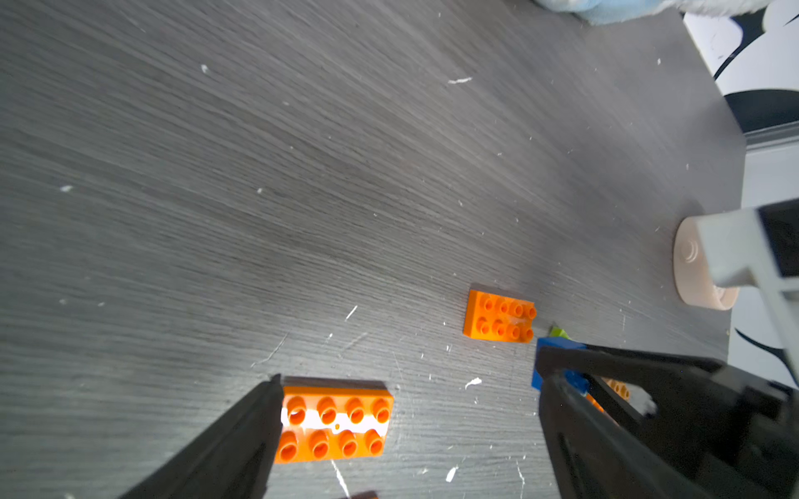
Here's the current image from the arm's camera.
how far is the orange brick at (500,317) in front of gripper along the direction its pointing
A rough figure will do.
10 centimeters
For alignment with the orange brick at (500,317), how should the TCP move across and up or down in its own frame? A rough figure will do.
right 7 centimeters / down 6 centimeters
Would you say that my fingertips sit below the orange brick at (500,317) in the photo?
yes
